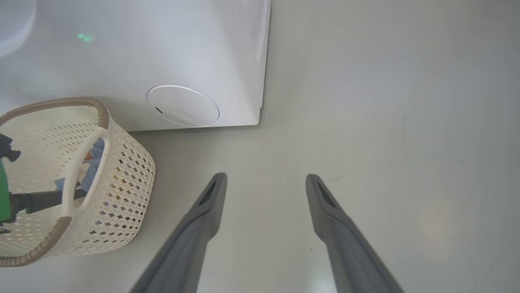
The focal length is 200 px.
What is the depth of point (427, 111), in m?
0.310
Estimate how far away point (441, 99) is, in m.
0.313
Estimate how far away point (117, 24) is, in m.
0.182
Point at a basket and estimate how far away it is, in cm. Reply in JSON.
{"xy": [55, 127], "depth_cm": 34.0}
